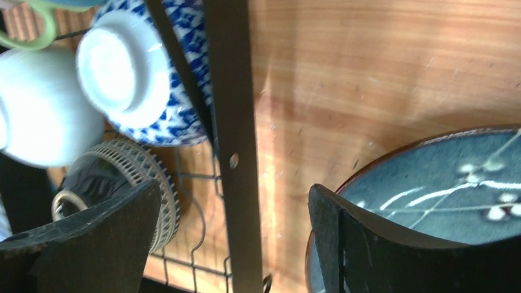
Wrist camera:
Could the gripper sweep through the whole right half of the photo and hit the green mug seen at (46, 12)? no
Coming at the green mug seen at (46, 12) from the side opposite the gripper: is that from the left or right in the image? left
